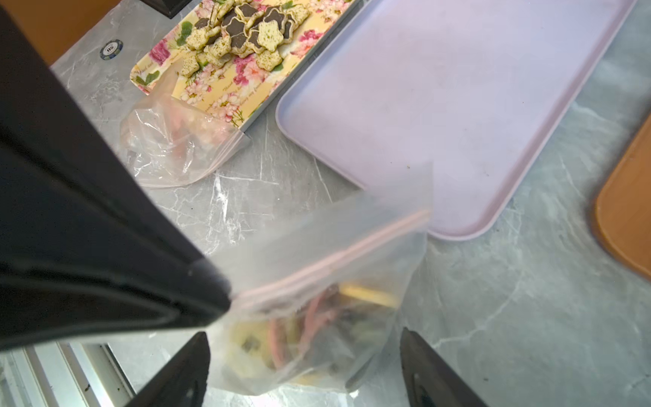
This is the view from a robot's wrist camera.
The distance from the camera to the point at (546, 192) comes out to 213mm.
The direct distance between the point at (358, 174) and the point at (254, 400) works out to 190mm.
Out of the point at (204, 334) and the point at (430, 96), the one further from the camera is the point at (430, 96).
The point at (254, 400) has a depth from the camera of 187mm.
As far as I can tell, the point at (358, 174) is 238mm from the camera.
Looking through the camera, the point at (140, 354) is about 210mm away.
